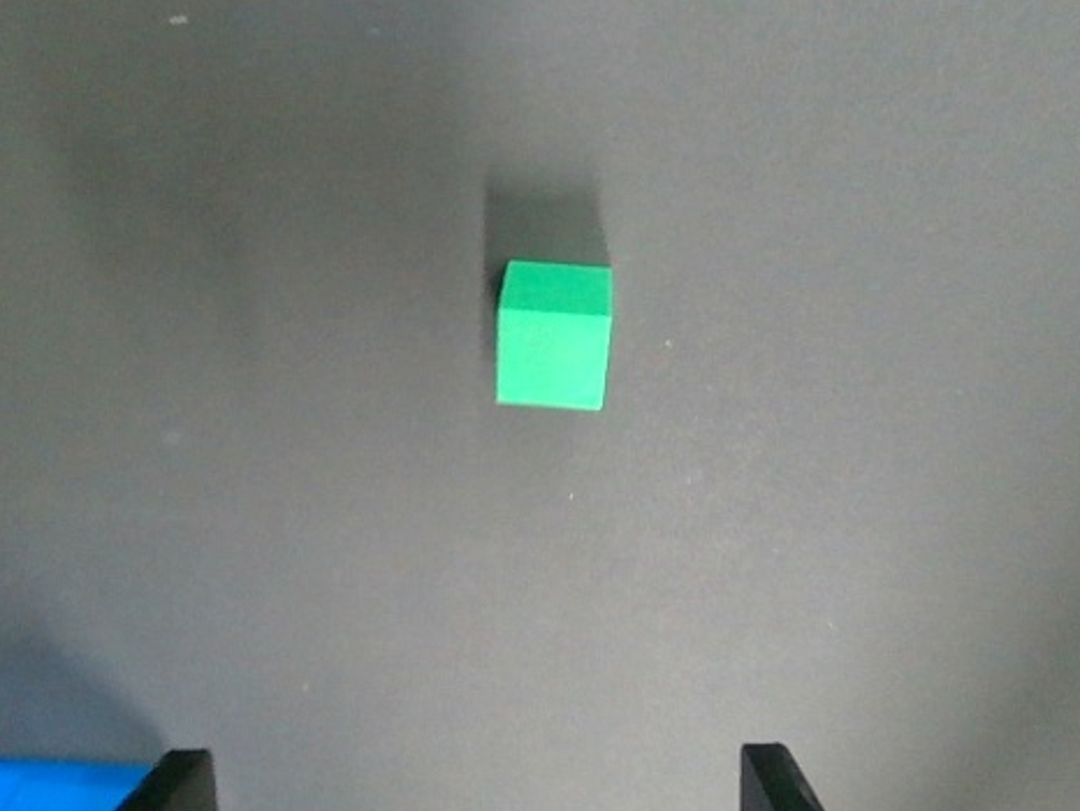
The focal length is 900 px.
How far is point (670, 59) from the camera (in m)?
0.257
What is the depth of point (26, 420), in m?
0.353
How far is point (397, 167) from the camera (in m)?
0.282
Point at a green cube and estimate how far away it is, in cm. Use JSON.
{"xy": [555, 304], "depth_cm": 27.7}
